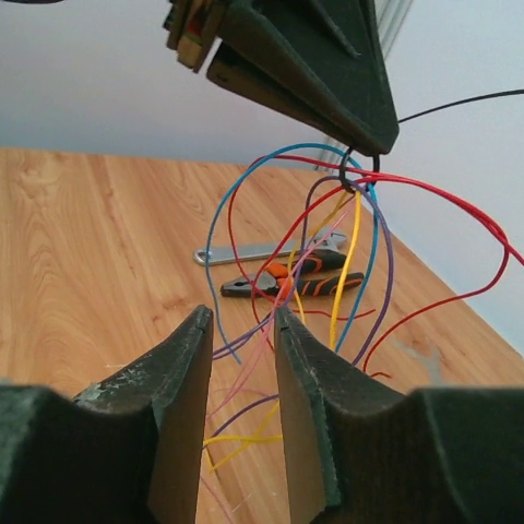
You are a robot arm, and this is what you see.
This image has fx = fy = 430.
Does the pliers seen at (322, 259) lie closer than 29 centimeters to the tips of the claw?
No.
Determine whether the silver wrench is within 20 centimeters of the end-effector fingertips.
No.
